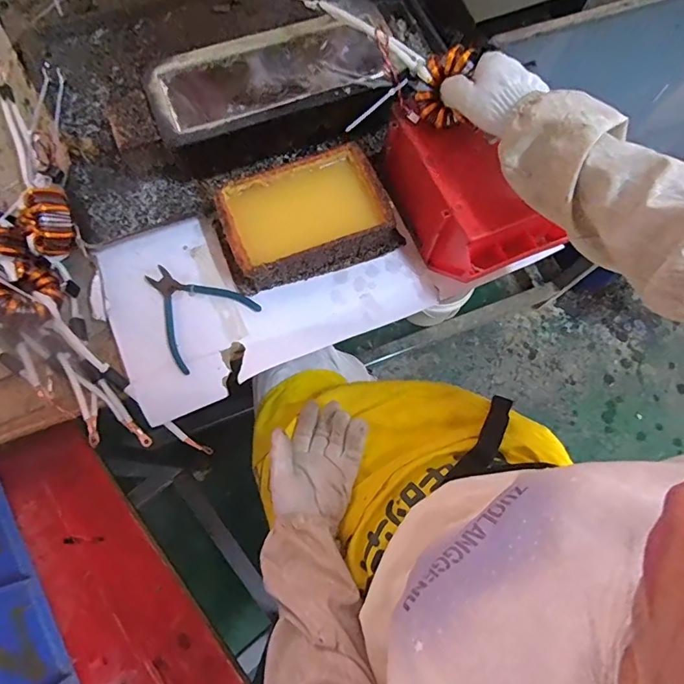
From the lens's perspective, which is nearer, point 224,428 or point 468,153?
point 468,153

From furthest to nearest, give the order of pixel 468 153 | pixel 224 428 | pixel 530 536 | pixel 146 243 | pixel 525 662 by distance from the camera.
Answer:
pixel 224 428 → pixel 146 243 → pixel 468 153 → pixel 530 536 → pixel 525 662

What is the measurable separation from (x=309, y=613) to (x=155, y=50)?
0.810m

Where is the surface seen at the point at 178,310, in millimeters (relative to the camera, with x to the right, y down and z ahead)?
(-212, -41, 587)

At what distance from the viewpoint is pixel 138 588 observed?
55.4 centimetres

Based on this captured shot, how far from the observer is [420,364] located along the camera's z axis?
138.4 centimetres

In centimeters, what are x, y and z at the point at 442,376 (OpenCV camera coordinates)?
(30.7, 10.6, 138.5)

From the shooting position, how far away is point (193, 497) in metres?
1.014

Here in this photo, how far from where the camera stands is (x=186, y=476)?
102.0 cm

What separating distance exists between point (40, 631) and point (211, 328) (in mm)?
399

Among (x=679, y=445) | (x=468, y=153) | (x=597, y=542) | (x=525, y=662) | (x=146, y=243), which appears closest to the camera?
(x=525, y=662)

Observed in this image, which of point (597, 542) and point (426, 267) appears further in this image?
point (426, 267)

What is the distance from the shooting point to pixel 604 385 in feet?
4.646

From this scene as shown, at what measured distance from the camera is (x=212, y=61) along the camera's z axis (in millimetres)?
611

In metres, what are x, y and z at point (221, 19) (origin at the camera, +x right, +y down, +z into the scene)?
(-0.193, -0.515, 0.723)

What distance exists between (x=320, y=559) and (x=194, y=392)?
246 mm

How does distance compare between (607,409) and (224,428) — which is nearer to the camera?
(224,428)

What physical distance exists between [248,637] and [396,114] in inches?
46.37

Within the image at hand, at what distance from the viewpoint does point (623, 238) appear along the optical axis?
1.269ft

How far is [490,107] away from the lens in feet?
1.490

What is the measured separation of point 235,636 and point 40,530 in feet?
2.339

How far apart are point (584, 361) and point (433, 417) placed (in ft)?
3.621

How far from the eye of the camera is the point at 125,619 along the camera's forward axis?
1.786ft
